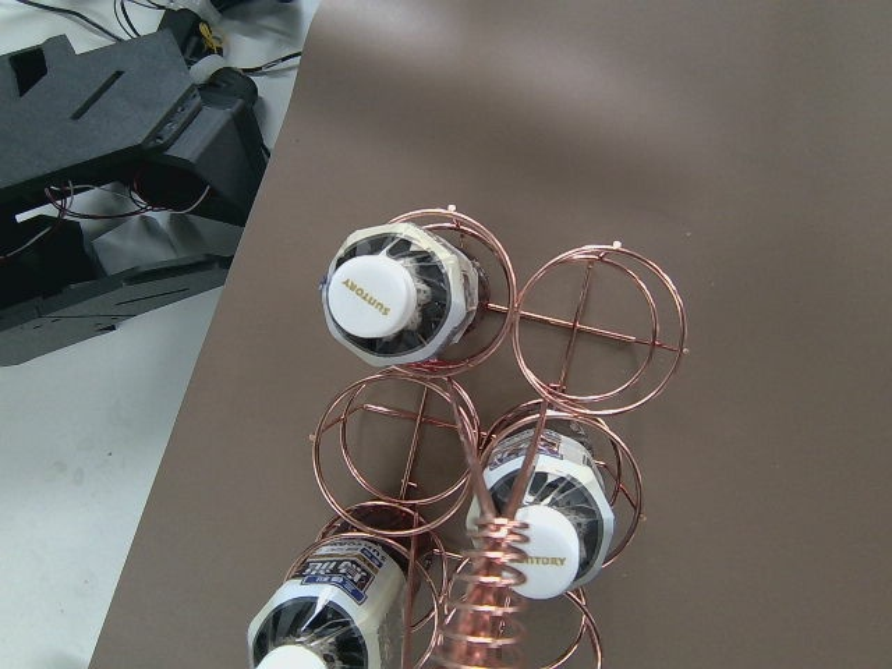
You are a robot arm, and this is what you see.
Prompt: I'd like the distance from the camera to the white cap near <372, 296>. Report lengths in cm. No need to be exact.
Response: 23 cm, roughly.

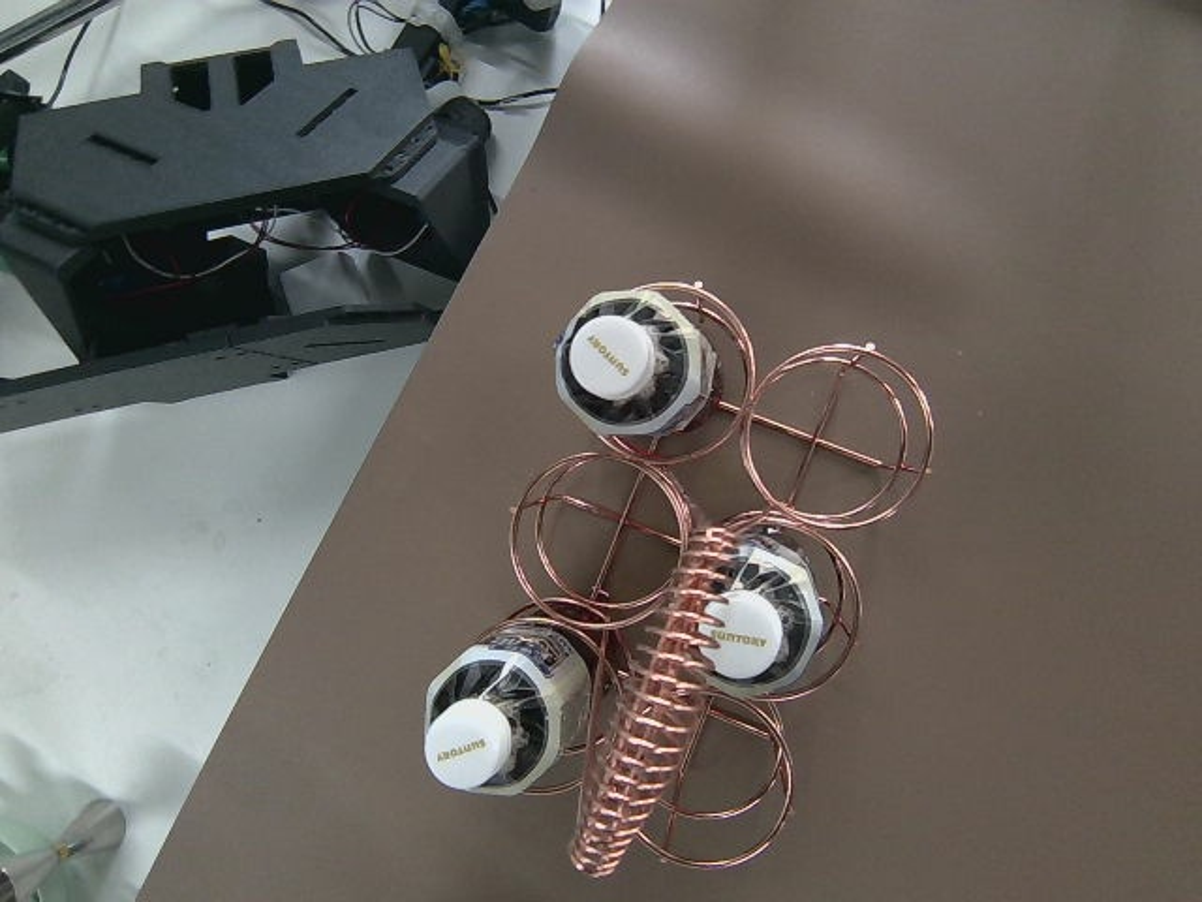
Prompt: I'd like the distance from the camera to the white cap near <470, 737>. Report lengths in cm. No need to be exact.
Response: 33 cm, roughly.

